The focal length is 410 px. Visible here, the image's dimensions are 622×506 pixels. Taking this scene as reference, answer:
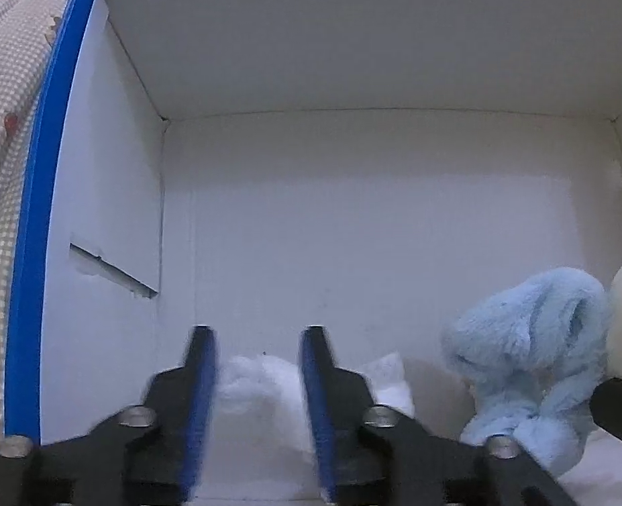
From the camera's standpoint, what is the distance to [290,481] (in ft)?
0.58

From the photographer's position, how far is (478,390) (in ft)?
0.52

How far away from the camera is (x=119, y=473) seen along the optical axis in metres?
0.06

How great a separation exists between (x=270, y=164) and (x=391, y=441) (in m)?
0.18

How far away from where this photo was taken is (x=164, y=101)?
0.21 m

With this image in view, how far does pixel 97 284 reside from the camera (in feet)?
0.44

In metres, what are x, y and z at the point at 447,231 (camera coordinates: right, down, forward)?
(0.075, -0.011, 0.218)

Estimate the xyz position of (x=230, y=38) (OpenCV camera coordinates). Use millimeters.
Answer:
(-36, -100, 172)

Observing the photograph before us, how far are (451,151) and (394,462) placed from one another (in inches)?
7.95

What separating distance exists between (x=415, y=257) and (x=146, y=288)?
0.451 feet

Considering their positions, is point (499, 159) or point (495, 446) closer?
point (495, 446)

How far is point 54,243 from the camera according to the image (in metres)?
0.10

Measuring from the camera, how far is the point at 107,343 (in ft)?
0.45

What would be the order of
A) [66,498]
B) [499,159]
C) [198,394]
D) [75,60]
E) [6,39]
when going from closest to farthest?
[66,498] < [198,394] < [75,60] < [499,159] < [6,39]

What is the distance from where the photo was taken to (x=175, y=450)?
71 mm

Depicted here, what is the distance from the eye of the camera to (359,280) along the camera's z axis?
8.27 inches

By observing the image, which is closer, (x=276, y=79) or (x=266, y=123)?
(x=276, y=79)

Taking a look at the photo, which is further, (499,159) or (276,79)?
(499,159)

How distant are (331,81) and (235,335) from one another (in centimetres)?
14.3

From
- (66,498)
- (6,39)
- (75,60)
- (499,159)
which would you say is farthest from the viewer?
(6,39)

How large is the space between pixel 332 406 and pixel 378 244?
0.14 meters

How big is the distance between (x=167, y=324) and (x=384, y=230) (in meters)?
0.12

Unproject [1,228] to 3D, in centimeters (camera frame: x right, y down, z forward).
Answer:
(-21.9, -1.5, 23.5)
